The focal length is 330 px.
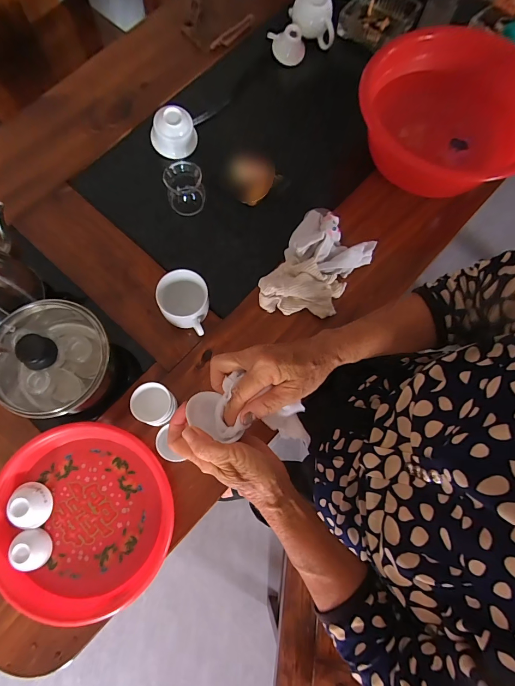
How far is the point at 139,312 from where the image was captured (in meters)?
0.538

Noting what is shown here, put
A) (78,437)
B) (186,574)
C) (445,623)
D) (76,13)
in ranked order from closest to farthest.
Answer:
(445,623) < (78,437) < (186,574) < (76,13)

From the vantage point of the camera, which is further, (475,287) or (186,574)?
(186,574)

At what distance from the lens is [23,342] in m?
0.380

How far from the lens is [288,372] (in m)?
0.308

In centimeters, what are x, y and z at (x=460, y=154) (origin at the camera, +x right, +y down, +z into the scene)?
(33.8, -30.9, 65.0)

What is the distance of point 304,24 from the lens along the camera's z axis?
29.23 inches

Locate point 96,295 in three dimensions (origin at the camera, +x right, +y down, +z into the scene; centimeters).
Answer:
(-27.8, -7.2, 55.2)

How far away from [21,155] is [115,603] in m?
0.815

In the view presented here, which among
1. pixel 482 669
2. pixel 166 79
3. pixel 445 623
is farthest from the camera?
pixel 166 79

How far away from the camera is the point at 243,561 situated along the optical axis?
3.368 feet

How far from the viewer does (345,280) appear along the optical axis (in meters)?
0.588

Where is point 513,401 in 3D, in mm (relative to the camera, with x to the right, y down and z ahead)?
(165, 43, 229)

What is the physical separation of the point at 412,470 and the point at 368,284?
37.1 cm

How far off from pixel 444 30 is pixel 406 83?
78 mm

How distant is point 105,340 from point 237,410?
0.259 metres

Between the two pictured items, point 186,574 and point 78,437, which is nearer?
point 78,437

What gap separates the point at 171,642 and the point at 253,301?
1.147 metres

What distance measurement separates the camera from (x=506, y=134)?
2.098 ft

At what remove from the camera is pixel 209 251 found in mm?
598

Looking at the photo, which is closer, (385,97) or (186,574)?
(385,97)

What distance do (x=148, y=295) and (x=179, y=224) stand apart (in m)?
0.150

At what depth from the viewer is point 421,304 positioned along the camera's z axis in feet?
1.183
